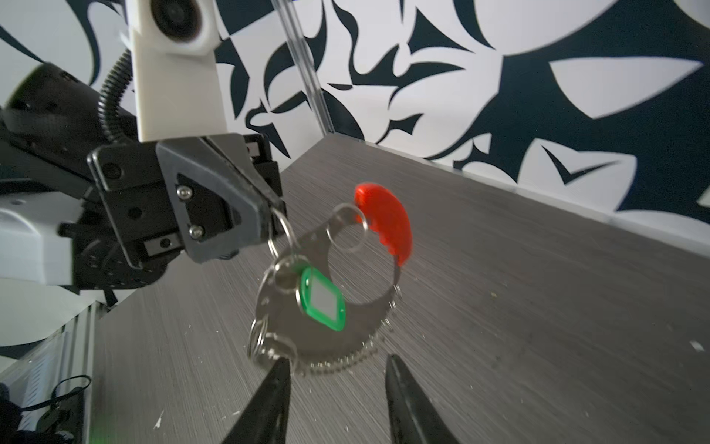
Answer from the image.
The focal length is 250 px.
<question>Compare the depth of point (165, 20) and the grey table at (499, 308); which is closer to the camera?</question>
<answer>Point (165, 20)</answer>
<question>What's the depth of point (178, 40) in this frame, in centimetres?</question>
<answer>Approximately 12.0 cm</answer>
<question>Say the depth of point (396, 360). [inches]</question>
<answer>Approximately 3.3 in</answer>
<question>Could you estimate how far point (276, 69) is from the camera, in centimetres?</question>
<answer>Approximately 62.1 cm</answer>
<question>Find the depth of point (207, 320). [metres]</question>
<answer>Approximately 0.440 m</answer>
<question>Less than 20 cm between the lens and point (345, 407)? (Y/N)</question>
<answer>N</answer>
